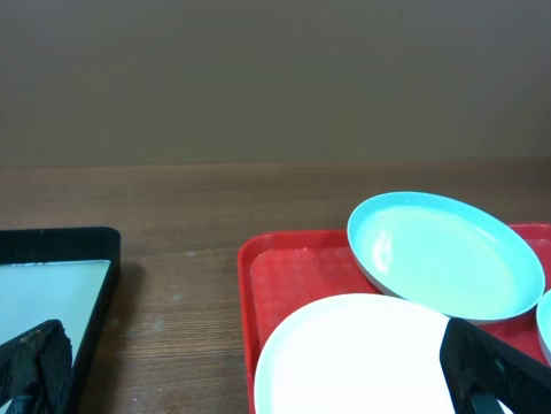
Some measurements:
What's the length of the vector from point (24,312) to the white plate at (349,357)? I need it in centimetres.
27.6 centimetres
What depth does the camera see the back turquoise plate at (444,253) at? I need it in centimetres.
41.9 centimetres
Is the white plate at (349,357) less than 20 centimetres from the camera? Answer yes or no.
no
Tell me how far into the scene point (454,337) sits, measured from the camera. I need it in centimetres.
9.2 centimetres
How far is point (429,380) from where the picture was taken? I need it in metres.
0.279 metres
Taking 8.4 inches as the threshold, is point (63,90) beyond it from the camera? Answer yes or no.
yes
